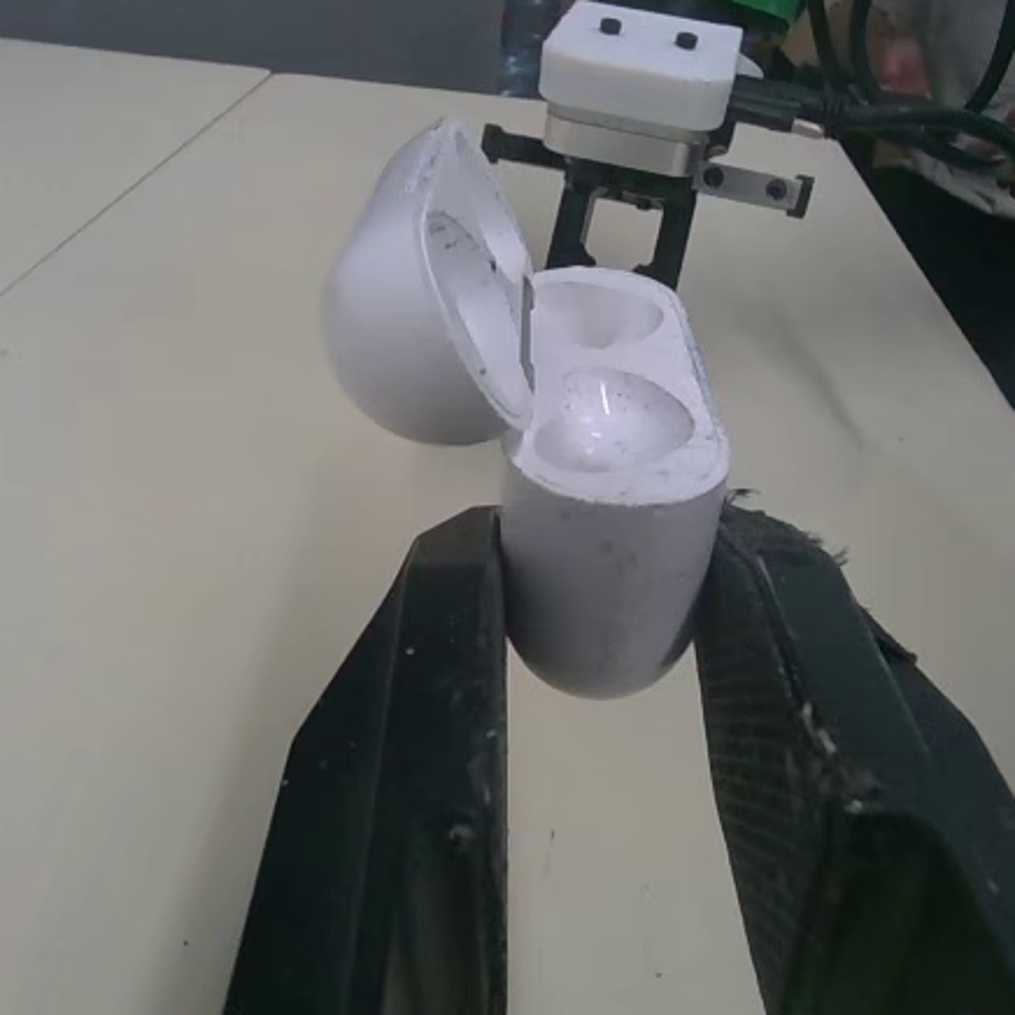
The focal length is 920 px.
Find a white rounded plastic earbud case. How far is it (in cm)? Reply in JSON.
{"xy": [459, 345], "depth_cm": 7.3}
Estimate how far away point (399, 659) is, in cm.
6.9
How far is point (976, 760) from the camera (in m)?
0.062
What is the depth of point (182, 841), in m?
0.181
